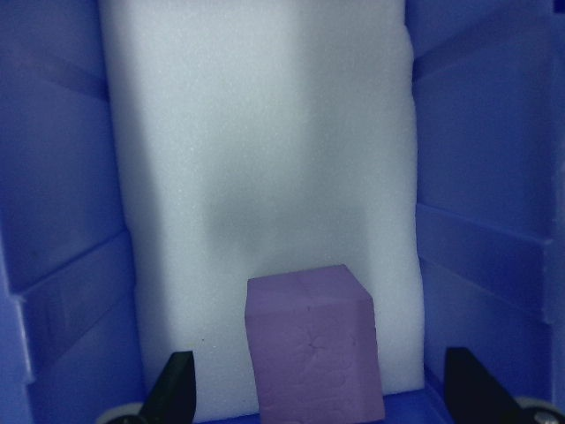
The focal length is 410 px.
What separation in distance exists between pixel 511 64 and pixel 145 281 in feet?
0.677

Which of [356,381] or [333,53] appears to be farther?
[333,53]

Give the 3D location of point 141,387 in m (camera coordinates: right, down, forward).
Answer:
(-0.083, 0.101, 0.235)

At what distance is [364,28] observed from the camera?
0.227 m

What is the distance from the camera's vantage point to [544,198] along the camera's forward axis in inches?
5.63

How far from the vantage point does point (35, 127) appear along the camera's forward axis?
6.05 inches

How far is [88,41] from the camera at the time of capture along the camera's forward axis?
0.204 metres

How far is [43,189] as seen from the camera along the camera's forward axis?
15.5 cm

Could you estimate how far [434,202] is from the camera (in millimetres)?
221

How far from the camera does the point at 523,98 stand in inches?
5.84

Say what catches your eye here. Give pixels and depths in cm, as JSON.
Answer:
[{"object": "white foam liner", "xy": [257, 159], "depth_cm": 23.1}, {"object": "purple cube", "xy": [312, 341], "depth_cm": 18.4}]

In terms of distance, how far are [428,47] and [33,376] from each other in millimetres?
225

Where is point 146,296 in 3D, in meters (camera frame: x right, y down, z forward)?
(-0.080, 0.048, 0.234)

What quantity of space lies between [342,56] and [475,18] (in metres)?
0.075

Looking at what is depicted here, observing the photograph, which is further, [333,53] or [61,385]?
[333,53]

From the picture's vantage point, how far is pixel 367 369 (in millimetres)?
187

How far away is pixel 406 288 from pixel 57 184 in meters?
0.193

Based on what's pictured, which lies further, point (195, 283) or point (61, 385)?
point (195, 283)
